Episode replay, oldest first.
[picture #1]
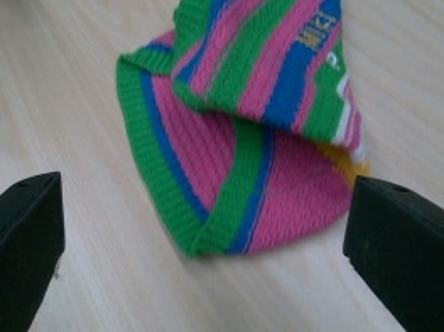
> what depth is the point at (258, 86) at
19.6 cm
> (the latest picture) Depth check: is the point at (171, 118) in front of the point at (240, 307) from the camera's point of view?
no
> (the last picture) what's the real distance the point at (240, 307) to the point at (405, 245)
12.1 cm
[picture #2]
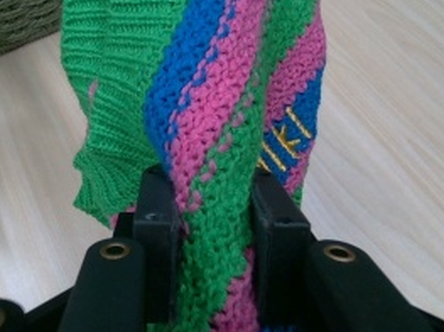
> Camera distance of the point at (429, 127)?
31.6 cm
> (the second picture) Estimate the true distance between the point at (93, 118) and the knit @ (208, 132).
5.0 cm
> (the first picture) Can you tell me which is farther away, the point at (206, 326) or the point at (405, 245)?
the point at (206, 326)
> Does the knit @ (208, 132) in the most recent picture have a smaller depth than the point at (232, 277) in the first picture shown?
yes
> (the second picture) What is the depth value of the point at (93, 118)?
11.6 cm
